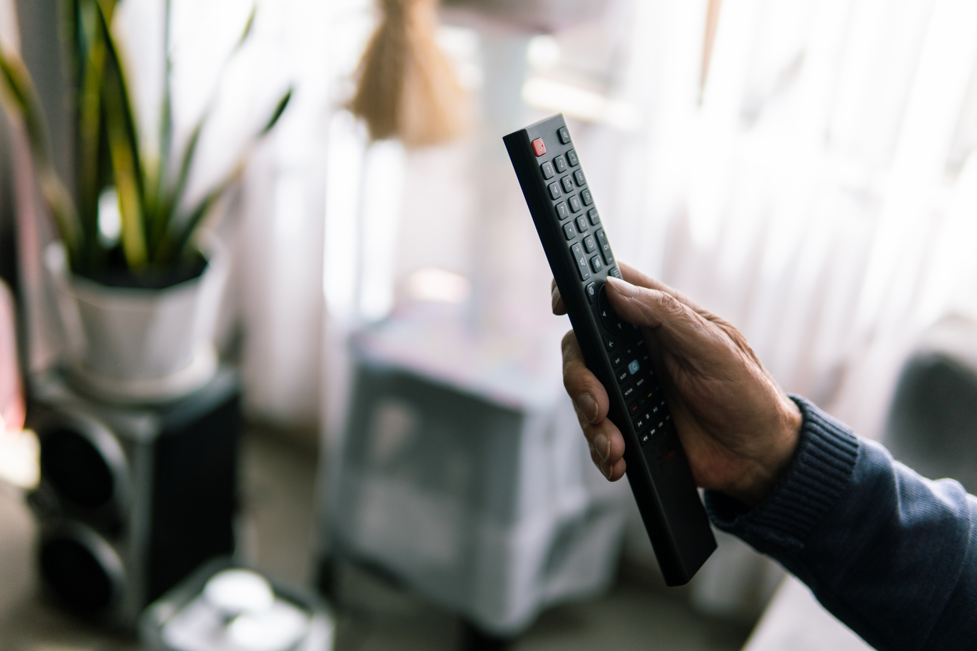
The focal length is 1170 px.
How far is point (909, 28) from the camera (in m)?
0.78
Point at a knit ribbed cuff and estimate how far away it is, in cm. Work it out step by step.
Pixel: (795, 487)
Endpoints: (745, 540), (850, 430)
Size in the image = sqrt((850 - 745)**2 + (540 - 430)**2) = 152 px
Actual size ~ 7.2 cm
Depth = focal length * actual size / size in the image = 1170 * 7.2 / 152 = 55.4 cm
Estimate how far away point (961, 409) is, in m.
0.73
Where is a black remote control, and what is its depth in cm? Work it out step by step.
Pixel: (611, 344)
Endpoints: (529, 125), (693, 574)
Size in the image = sqrt((693 - 529)**2 + (574 - 125)**2) = 478 px
Actual size ~ 22.2 cm
Depth = focal length * actual size / size in the image = 1170 * 22.2 / 478 = 54.3 cm
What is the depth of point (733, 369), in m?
0.56
